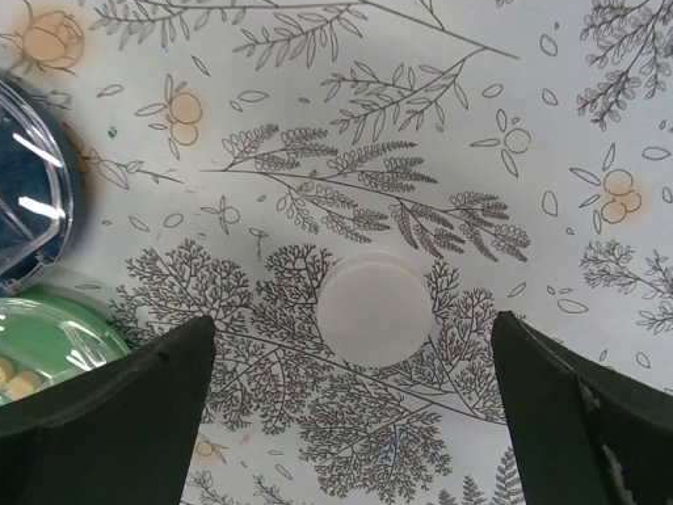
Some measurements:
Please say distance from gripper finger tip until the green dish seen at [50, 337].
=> 107 millimetres
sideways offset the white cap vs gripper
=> 7 millimetres right
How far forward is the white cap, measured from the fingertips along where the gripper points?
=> 19 millimetres
